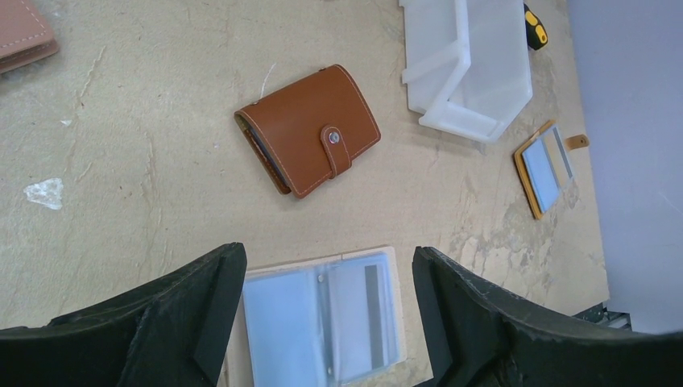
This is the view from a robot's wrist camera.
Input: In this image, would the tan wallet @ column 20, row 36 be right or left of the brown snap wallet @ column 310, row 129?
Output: left
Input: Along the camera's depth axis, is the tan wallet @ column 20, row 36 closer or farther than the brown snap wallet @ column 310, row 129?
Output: closer
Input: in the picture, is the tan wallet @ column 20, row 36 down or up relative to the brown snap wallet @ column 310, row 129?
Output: up
